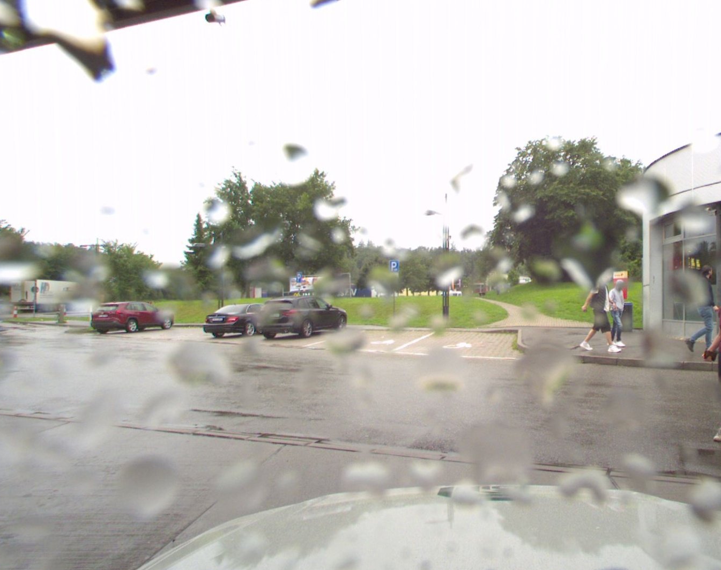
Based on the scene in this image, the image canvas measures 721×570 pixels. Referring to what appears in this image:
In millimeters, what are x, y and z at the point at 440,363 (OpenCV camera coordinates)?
(1831, 1731, 11469)

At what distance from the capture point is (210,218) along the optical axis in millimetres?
57790

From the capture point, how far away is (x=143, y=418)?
731 cm

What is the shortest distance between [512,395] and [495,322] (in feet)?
51.1

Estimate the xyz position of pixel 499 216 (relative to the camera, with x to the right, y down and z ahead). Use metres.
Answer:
(11.97, -5.80, 43.13)

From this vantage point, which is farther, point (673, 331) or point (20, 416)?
point (673, 331)

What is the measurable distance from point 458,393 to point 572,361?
4286mm

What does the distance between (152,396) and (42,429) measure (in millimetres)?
2117

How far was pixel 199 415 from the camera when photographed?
7.43 metres

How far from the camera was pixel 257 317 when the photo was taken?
20933mm

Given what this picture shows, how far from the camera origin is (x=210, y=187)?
61.4 metres

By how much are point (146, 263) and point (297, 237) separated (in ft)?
120

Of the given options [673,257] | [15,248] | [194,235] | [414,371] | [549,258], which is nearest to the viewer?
[414,371]

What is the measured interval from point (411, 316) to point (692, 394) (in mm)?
21065

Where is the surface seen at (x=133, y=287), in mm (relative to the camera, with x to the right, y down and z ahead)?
(-30103, 431, 80408)

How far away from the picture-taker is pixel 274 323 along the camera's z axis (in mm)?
21031

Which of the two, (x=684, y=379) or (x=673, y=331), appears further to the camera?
(x=673, y=331)

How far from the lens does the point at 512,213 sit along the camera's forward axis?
41.3m

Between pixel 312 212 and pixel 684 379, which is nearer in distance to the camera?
pixel 684 379

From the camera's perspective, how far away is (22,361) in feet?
50.4

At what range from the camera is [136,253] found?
81.0 meters

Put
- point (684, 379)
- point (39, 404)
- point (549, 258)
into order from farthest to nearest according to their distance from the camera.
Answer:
point (549, 258)
point (39, 404)
point (684, 379)

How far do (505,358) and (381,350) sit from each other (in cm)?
426
